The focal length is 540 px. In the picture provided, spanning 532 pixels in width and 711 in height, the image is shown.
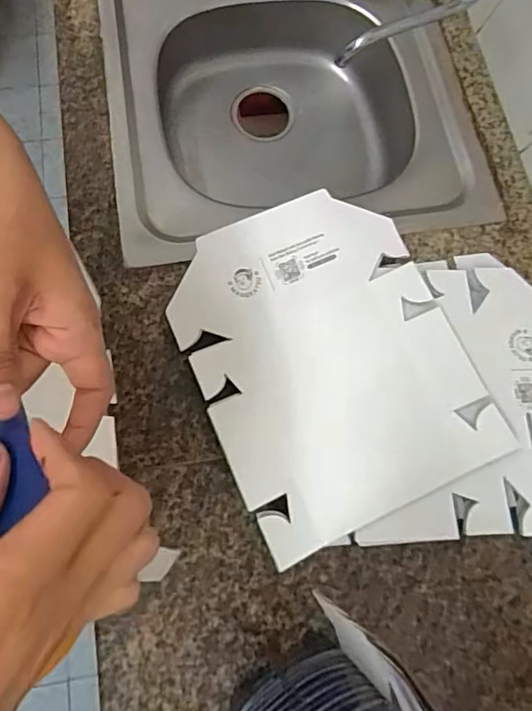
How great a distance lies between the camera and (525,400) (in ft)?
2.147

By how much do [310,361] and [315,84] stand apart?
50.3 centimetres

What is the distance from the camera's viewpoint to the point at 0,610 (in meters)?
0.212

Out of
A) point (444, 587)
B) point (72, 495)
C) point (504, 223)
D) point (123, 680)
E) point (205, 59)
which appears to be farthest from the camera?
point (205, 59)

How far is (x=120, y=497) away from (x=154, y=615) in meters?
0.392

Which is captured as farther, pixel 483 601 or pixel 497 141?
pixel 497 141

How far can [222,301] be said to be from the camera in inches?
24.09

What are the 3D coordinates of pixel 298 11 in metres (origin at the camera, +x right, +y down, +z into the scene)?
(0.051, -0.526, 0.754)

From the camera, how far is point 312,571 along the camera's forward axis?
0.621m

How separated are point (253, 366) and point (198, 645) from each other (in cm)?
27.8

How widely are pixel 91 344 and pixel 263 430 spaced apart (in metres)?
0.340

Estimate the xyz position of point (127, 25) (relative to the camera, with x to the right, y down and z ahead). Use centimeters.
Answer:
(-20.7, -49.6, 72.2)

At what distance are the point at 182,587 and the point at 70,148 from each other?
529 mm

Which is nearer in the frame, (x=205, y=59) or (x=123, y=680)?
(x=123, y=680)

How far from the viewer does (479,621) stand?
644 mm

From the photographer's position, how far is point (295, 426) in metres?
0.615

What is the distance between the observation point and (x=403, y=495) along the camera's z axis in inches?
24.16

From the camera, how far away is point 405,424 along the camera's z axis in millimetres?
631

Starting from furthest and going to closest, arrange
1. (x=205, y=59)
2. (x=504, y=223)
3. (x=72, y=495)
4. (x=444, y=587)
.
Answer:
(x=205, y=59) → (x=504, y=223) → (x=444, y=587) → (x=72, y=495)

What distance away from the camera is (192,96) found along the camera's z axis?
83.0 cm

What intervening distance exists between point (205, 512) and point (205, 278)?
25.1 centimetres

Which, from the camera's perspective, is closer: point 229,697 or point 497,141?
point 229,697

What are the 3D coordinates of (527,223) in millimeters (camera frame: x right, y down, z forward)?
(336, -177, 715)
